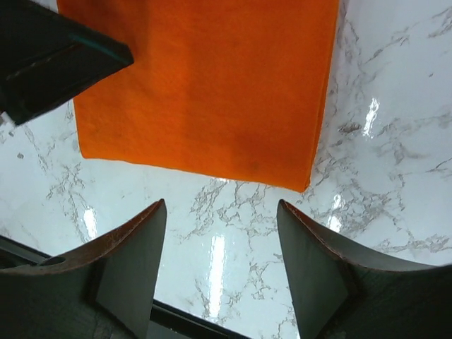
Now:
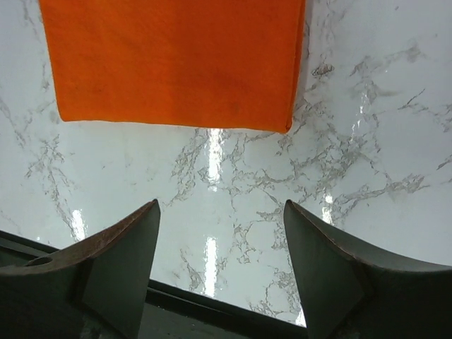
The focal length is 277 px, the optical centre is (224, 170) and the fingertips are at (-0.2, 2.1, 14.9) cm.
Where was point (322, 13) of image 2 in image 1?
[352, 73]
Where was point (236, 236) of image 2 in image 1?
[252, 274]
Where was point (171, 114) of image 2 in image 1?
[188, 164]
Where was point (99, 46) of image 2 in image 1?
[122, 94]
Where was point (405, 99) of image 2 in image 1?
[434, 163]
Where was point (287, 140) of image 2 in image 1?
[309, 191]
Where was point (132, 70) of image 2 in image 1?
[153, 120]
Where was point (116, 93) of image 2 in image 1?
[137, 138]
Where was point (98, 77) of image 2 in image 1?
[119, 123]
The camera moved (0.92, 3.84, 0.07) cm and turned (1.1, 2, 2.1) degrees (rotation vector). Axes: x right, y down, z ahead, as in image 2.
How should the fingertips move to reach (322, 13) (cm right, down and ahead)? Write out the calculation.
Match in image 1: (352, 73)
Lens distortion: small
Without the rotation = (352, 73) rotated by (-1.1, -2, -2.1) degrees = (336, 76)
Disparity in y = 76 − 13 = 63 px
Pixels from centre = 76 − 170 = -94 px
Depth = (focal length × move down − pixels from centre × move ahead) / disparity = (277 × 3.84 − (-94) × 0.07) / 63 = (1063.68 − (-6.58)) / 63 = 1070.26 / 63 = 17.0 cm
Right of the camera ≈ 6.1 cm
Down from the camera ≈ -9.8 cm
From the fingertips = (right, down, depth) − fingertips = (6.1, -9.8, 17.0) − (-0.2, 2.1, 14.9) = (6.3, -11.9, 2.1) cm
Would the fingertips close on that exact spot? no
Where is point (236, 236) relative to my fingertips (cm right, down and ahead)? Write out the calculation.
Match in image 1: (252, 274)
Lens distortion: small
Without the rotation = (252, 274) rotated by (-1.1, -2, -2.1) degrees = (246, 279)
Disparity in y = 279 − 236 = 43 px
Pixels from centre = 279 − 170 = 109 px
Depth = (focal length × move down − pixels from centre × move ahead) / disparity = (277 × 3.84 − 109 × 0.07) / 43 = (1063.68 − 7.63) / 43 = 1056.05 / 43 = 24.6 cm
Right of the camera = (x − centre x) × depth / focal length = (236 − 224) × 24.6 / 277 = 1.1 cm
Down from the camera = (y − centre y) × depth / focal length = (236 − 170) × 24.6 / 277 = 5.9 cm
From the fingertips = (right, down, depth) − fingertips = (1.1, 5.9, 24.6) − (-0.2, 2.1, 14.9) = (1.3, 3.8, 9.7) cm
Would the fingertips close on that exact spot? no
